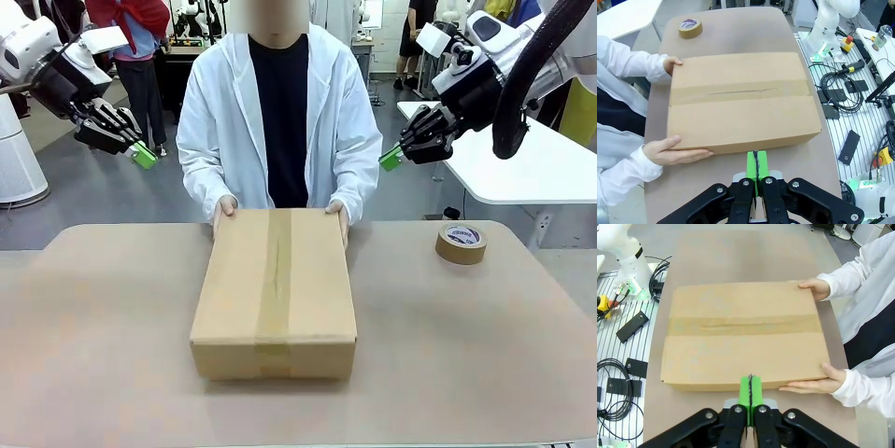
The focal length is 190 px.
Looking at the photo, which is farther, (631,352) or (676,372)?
(631,352)

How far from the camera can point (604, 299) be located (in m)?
0.640

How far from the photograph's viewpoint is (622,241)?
1.596ft

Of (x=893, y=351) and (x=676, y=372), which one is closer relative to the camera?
(x=676, y=372)

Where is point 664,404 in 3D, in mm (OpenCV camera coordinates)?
(-210, 178, 433)

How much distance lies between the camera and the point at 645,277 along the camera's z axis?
2.338 ft

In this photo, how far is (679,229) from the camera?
211.2 cm

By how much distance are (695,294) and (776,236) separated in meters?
0.558

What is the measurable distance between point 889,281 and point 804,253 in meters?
0.427

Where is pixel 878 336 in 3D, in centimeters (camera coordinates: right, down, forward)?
(39.8, 0.3, 46.6)

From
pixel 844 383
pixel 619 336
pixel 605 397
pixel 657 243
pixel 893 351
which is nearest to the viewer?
pixel 844 383

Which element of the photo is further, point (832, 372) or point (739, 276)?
point (739, 276)

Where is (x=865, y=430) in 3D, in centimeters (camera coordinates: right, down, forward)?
(101.9, 79.9, 122.3)

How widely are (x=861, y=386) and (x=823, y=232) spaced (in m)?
2.828

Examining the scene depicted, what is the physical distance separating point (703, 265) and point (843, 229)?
2.852m

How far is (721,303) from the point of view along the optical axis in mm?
442

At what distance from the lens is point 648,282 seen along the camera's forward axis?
74.2 centimetres

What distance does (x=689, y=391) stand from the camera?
453 millimetres

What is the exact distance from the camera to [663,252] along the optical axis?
6.170ft

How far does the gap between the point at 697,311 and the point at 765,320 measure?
159 mm

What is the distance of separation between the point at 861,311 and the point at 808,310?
0.241 metres

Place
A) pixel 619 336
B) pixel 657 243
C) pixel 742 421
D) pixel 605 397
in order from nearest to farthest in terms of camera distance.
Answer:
pixel 742 421
pixel 605 397
pixel 619 336
pixel 657 243

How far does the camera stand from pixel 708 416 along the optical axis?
0.098 meters
